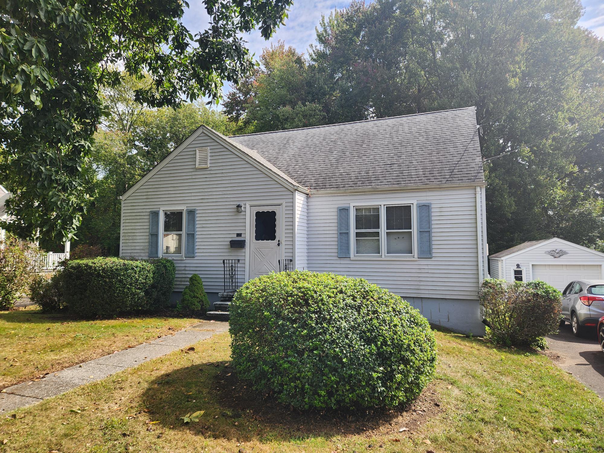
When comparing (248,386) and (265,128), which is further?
(265,128)

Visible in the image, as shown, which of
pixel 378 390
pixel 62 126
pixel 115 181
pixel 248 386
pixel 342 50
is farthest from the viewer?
pixel 342 50

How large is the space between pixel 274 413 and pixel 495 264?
49.7 feet

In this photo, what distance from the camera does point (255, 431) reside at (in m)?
3.42

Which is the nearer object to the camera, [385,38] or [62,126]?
[62,126]

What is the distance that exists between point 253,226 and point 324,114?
1693 centimetres

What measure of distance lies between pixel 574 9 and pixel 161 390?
31465 mm

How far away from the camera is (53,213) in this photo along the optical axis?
601cm

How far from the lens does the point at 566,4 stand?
2214 centimetres

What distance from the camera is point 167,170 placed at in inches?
456

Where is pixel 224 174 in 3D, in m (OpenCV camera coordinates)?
(-2.50, -1.69, 10.95)

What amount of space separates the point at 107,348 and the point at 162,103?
19.8 feet

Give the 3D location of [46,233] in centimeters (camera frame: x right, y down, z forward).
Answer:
(-450, 13, 599)

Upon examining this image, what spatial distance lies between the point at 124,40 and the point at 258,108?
736 inches

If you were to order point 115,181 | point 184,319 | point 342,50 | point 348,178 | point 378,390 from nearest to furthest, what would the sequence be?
point 378,390
point 184,319
point 348,178
point 115,181
point 342,50

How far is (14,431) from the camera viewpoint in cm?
327

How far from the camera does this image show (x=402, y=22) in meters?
25.3

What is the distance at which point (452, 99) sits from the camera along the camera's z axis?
2209cm

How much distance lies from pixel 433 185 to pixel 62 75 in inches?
358

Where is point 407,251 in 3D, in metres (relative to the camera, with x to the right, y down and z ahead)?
(3.17, 0.75, 10.18)

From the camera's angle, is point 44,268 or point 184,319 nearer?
point 184,319

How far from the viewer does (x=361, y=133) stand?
13414mm

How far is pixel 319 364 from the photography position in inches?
144
